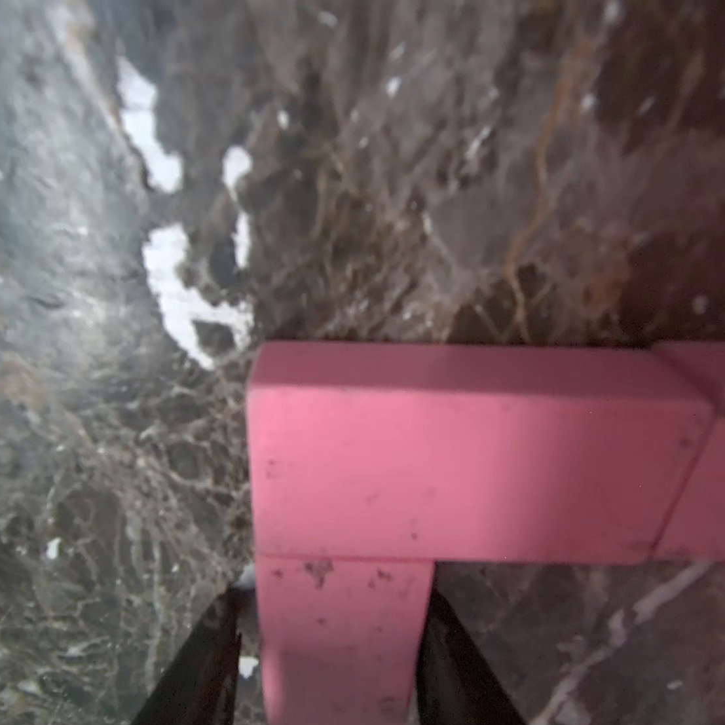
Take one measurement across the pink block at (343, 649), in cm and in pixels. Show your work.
Actual span: about 2.8 cm
Edges: (262, 649), (416, 649)
Span in the image = 416 - 262 = 154 px
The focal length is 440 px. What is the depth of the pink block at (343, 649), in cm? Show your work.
Distance from the camera = focal length * actual span / span in the image = 440 * 2.8 / 154 = 8.0 cm
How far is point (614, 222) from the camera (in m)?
0.06
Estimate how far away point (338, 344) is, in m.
0.07
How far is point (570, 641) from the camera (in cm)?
9.9
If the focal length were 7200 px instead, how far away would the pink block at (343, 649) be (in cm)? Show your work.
Distance from the camera = focal length * actual span / span in the image = 7200 * 2.8 / 154 = 130.9 cm
